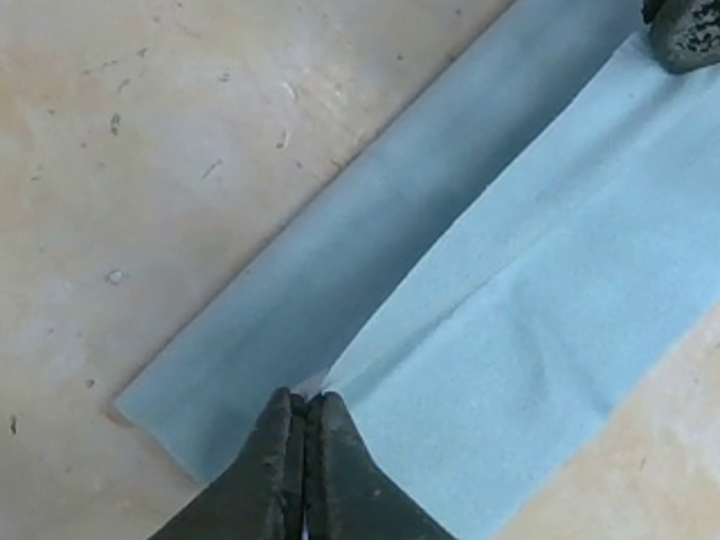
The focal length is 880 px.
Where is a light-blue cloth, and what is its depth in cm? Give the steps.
Position in the image: (505, 262)
Opposite edges: (363, 155), (613, 404)
Apparent span = √((613 - 363)² + (404 - 155)²) = 353 px
Real span ≈ 7.2 cm
Distance = focal length · real span / apparent span = 880 · 7.2 / 353 = 17.9 cm
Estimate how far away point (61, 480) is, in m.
0.163
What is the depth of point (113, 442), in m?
0.164
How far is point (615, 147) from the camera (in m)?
0.176
